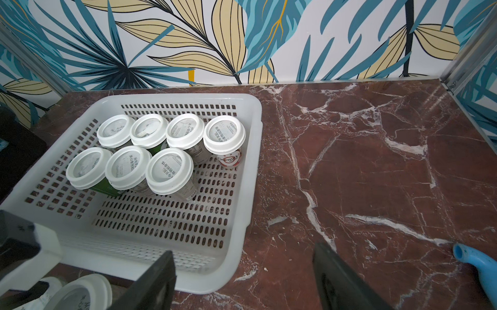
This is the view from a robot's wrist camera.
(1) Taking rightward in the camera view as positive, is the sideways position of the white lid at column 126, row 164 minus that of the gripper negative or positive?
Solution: negative
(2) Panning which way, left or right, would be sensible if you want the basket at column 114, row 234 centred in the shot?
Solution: left
